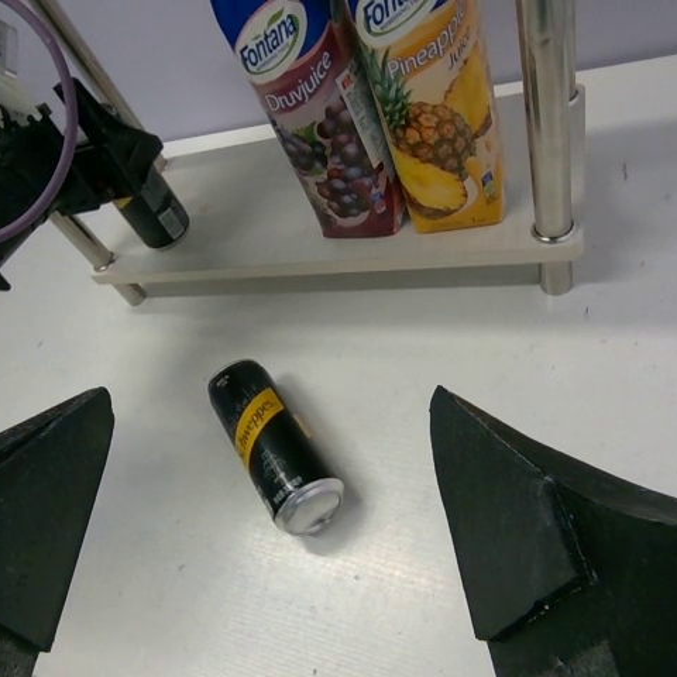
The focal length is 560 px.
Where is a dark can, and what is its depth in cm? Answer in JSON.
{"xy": [299, 492], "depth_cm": 38.2}
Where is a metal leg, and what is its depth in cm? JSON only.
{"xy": [547, 64], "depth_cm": 30.5}
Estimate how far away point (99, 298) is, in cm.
70.9
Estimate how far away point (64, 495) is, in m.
0.119
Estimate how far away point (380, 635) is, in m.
0.360
